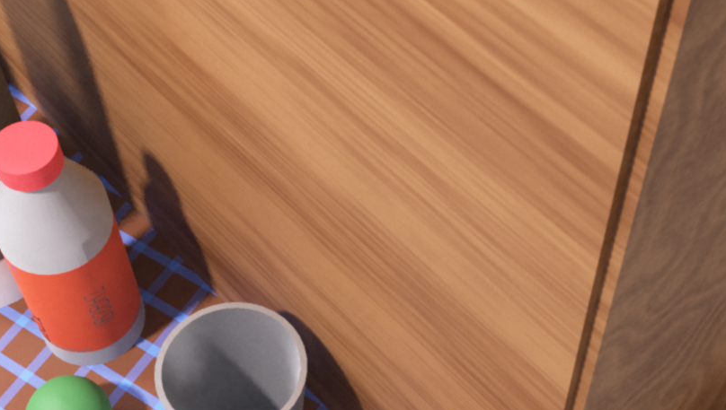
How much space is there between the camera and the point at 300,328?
60.4cm

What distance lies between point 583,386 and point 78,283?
11.37 inches

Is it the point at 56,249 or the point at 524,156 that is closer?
the point at 524,156

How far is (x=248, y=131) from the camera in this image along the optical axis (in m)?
0.501

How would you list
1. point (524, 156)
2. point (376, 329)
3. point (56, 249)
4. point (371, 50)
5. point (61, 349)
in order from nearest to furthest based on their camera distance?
point (524, 156)
point (371, 50)
point (376, 329)
point (56, 249)
point (61, 349)

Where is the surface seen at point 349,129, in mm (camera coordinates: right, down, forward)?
(-4, -25, 423)

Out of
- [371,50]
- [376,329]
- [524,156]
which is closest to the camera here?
[524,156]

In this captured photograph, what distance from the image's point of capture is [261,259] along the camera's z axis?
0.589 meters

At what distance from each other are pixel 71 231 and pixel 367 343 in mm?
149

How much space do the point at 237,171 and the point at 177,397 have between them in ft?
0.392

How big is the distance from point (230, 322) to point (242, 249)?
1.41 inches

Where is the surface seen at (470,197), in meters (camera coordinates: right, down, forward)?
(0.032, -0.002, 0.382)

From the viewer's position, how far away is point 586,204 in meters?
0.331

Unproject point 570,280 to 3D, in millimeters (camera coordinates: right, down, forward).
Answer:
(60, 22, 363)

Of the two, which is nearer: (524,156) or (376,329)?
(524,156)

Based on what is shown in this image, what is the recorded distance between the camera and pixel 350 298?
522 mm

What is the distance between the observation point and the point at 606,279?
35.4 centimetres

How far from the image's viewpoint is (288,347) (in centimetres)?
58.6

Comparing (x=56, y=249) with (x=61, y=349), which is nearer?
(x=56, y=249)

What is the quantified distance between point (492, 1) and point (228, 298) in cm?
39.4

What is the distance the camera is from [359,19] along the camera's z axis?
37.1 cm

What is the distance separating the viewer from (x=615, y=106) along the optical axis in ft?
0.969

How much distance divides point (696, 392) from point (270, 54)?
0.781 feet
